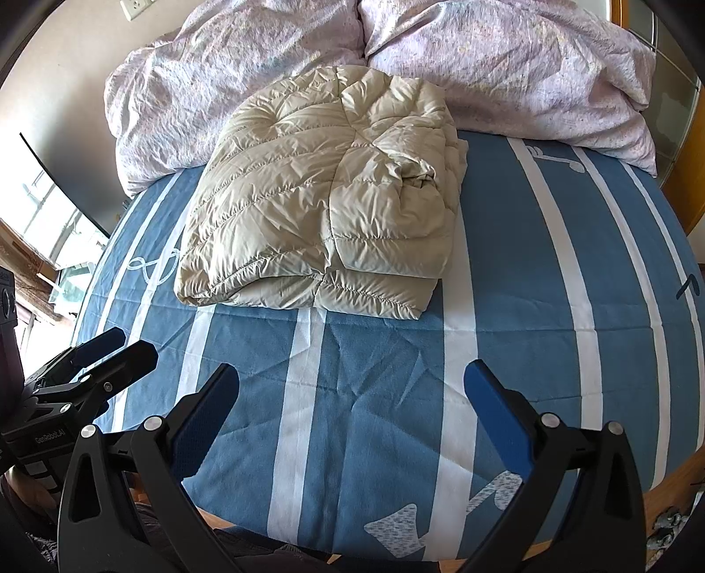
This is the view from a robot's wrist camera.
Where along the depth axis is the sheet at x=397, y=375, counting from the camera? (Unit: centimeters) A rough figure will do.
Answer: 21 cm.
The jacket at x=326, y=194 — depth? (Unit: centimeters) A rough figure will do.
Answer: 20 cm.
depth from camera for the point at x=309, y=506
(Unit: centimeters) A rough figure will do.
Answer: 17 cm.
Camera-to-point at x=436, y=241 range? (Unit: centimeters) A rough figure will do.
Answer: 19 cm.
Estimate depth: the point at x=487, y=119. (Unit: centimeters) A rough figure will do.
Answer: 32 cm.
How far is the sheet at x=397, y=375 to the point at x=334, y=110? (Unit: centimeters) A rough figure will do.
Answer: 27 cm.
the depth at the point at x=299, y=109? (Unit: centimeters) A rough figure will do.
Answer: 26 cm.
